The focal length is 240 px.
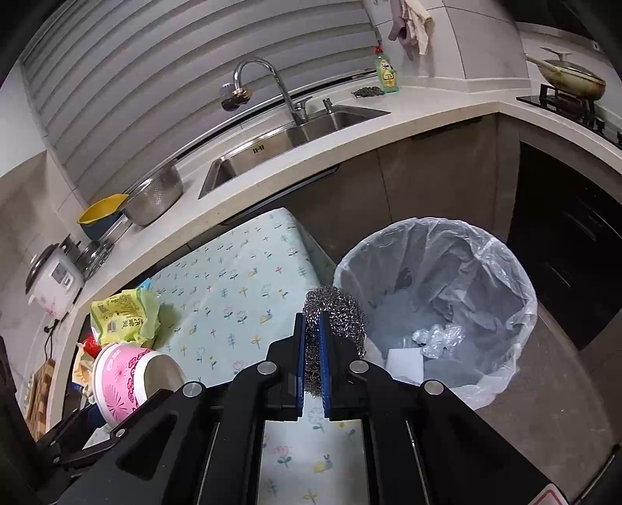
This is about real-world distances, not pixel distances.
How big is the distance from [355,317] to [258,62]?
0.880 meters

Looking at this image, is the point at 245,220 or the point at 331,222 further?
the point at 331,222

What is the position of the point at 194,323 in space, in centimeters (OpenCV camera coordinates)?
(-19.2, 10.0, 34.9)

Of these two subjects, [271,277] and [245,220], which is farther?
[245,220]

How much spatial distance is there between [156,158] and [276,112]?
58.3 centimetres

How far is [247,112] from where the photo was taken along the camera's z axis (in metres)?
0.875

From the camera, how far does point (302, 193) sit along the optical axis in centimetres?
53.7

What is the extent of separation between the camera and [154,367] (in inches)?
4.57

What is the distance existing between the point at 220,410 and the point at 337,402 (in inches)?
1.48

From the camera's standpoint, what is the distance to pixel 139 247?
1.755 feet

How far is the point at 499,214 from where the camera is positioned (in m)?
0.762

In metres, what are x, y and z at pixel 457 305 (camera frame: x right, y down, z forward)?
(0.259, 0.078, 0.371)

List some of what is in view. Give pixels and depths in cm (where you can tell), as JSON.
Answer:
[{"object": "lined trash bin", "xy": [434, 311], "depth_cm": 43.3}, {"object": "steel wool scrubber", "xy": [334, 311]}]

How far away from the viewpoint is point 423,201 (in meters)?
0.651

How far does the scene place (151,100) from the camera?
0.683 m

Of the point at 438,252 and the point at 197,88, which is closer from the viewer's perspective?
the point at 438,252

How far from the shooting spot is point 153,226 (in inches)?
23.73

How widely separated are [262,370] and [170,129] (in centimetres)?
113.1
